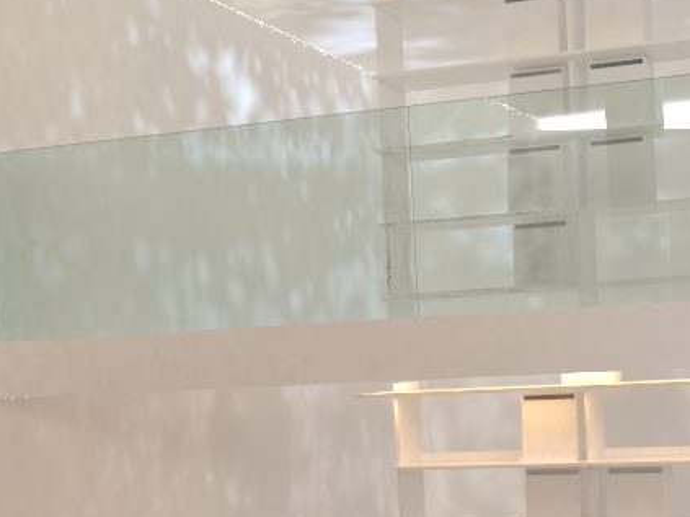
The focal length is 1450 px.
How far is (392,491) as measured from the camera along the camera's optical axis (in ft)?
32.5

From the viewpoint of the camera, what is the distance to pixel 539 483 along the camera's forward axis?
6.21 metres

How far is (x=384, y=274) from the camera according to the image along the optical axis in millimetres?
5283

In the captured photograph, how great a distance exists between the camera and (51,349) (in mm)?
5691

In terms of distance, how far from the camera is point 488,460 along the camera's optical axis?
6.42 m

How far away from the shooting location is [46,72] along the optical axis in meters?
6.45

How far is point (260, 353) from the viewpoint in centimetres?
534

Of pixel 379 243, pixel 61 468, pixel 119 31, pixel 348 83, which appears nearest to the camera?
pixel 379 243

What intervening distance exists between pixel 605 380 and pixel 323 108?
12.2 feet

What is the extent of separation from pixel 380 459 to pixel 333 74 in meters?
2.57

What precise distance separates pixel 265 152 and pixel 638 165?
4.64ft

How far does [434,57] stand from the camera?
9.68 m

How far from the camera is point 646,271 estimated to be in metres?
4.91

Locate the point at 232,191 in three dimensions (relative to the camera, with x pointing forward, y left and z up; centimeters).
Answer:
(554, 42, 25)

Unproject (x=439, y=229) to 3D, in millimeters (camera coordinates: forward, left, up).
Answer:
(5211, -341, 104)

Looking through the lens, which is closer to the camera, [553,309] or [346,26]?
[553,309]

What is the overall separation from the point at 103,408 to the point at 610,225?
2.74 m

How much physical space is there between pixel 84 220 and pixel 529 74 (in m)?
2.05

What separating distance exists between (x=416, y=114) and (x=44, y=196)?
1.59 metres

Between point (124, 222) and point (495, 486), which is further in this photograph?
point (495, 486)

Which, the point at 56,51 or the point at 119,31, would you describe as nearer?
the point at 56,51

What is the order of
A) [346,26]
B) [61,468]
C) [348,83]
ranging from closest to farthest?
[61,468] < [346,26] < [348,83]

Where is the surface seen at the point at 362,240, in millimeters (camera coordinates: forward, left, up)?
(5323, -67, 64)
